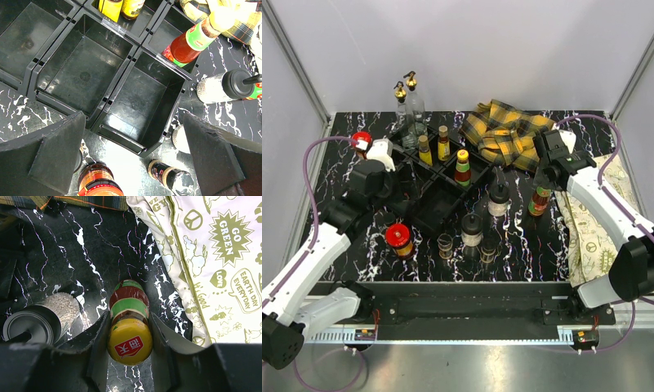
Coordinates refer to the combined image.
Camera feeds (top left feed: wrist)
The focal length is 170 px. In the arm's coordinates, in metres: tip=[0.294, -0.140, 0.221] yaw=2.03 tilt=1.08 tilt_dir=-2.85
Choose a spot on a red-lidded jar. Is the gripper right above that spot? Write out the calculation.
Red-lidded jar: at (99, 183)
Going straight down, the gripper lands at: (105, 122)
Gap right in the image ~ -0.019 m
Gap up in the image ~ -0.081 m
Image right, in the arm's axes = (cos(yaw), sin(yaw)) = (cos(2.03), sin(2.03)) = (-0.443, 0.896)
Image up, in the arm's axes = (-sin(yaw), cos(yaw)) = (-0.896, -0.443)
Move = gap right * image right + gap up * image up = -0.019 * (-0.443, 0.896) + (-0.081) * (-0.896, -0.443) = (0.081, 0.019) m
Target = tip + move = (0.294, -0.140) + (0.081, 0.019) = (0.375, -0.121) m
Length of the move = sqrt(0.081**2 + 0.019**2) = 0.083 m
Lined up (within 0.02 m)? 0.083 >= 0.02, so no
